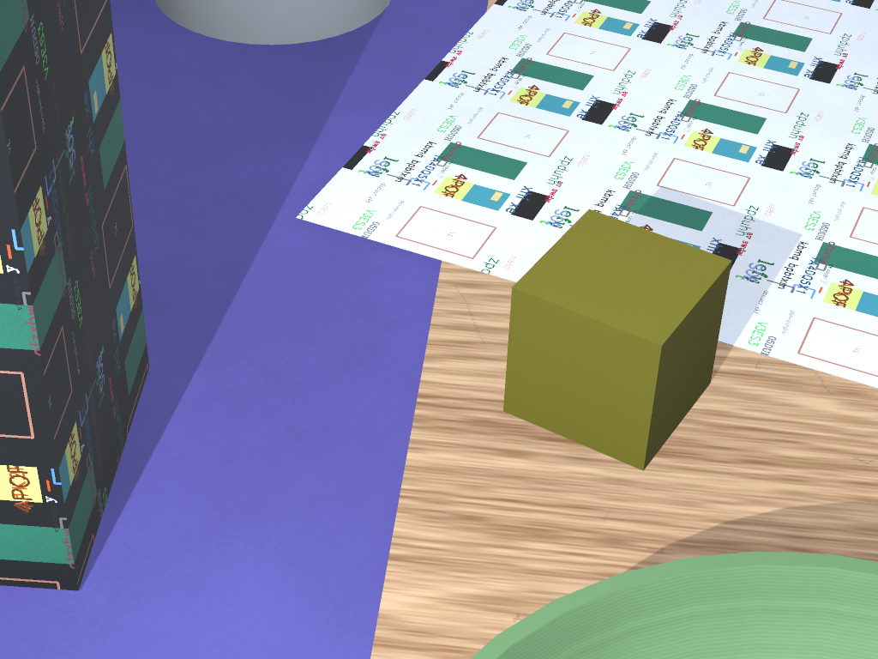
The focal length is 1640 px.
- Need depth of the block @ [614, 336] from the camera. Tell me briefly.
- Around 32.8 cm.
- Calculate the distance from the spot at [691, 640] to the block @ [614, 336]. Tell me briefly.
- Approximately 7.5 cm.
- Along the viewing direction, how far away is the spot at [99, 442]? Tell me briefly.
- Maybe 32.4 cm.
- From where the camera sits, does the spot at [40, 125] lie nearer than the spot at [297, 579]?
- yes
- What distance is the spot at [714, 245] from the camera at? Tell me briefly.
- It's about 40.8 cm away.
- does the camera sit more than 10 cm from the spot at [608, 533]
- yes
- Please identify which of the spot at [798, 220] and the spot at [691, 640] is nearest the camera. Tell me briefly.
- The spot at [691, 640] is closer.
